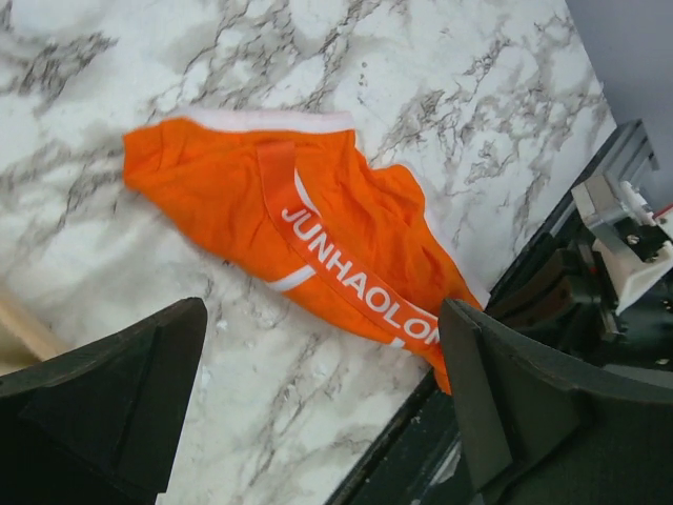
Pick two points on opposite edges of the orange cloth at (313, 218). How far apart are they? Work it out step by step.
Real size: about 13.8 cm
Opposite edges: (273, 288), (355, 148)
Size in the image = sqrt((355 - 273)^2 + (288 - 148)^2) = 162 px
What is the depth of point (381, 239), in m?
0.37
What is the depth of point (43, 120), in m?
0.26
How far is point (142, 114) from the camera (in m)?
0.28
